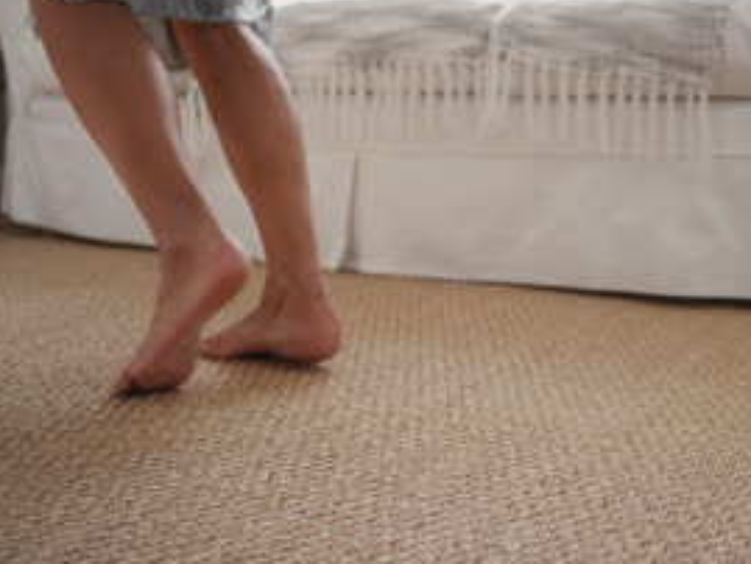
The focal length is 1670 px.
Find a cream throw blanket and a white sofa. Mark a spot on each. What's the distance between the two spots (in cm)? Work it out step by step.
Cream throw blanket: at (509, 65), depth ≈ 272.8 cm
White sofa: at (649, 219), depth ≈ 266.3 cm
Difference in the image plane ≈ 33.5 cm
Depth difference = 272.8 - 266.3 = 6.5 cm
Total distance = √(difference in the image plane² + depth difference²) = √(33.5² + 6.5²) = 34.1 cm
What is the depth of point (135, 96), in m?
1.952
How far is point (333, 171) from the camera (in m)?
2.925
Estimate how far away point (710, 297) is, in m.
2.629
